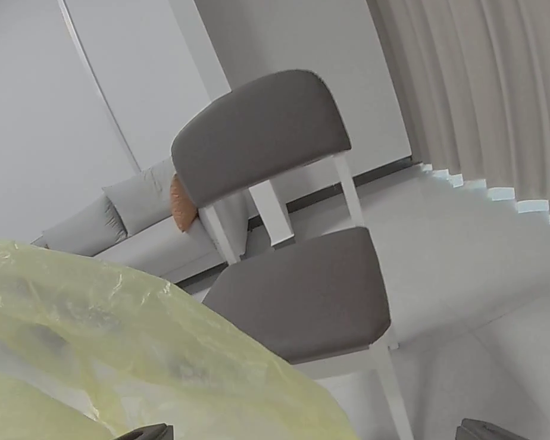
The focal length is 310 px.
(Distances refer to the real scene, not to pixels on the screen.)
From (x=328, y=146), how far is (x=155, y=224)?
1.729 m

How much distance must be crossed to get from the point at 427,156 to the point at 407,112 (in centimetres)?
36.8

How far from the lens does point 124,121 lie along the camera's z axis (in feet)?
7.356

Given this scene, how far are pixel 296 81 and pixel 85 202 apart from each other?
2.417 meters

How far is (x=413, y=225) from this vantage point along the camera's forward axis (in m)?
1.491

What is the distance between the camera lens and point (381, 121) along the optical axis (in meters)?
2.285

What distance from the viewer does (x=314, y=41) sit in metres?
2.128

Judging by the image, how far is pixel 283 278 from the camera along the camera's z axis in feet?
1.859

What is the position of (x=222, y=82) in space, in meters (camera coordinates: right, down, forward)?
(-0.269, -0.689, 1.518)

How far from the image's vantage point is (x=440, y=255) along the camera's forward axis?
1163 millimetres

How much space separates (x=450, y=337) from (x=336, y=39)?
2.147m

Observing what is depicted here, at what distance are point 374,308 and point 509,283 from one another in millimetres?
796

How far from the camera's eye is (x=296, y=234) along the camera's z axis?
6.557ft

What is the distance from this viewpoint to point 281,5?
2052 mm

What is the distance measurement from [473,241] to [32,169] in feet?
10.439

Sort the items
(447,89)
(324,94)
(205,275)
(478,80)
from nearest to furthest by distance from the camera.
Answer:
(324,94)
(478,80)
(447,89)
(205,275)

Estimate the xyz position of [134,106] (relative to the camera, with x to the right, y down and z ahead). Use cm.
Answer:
(-105.1, -86.0, 221.4)

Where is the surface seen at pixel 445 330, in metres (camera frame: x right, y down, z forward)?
(0.509, 0.319, 0.794)

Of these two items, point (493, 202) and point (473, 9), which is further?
point (493, 202)

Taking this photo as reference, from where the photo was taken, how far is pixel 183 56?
210.9 centimetres

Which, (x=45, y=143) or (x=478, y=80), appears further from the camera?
(x=45, y=143)

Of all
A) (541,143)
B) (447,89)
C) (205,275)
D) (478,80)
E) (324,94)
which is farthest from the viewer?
(205,275)
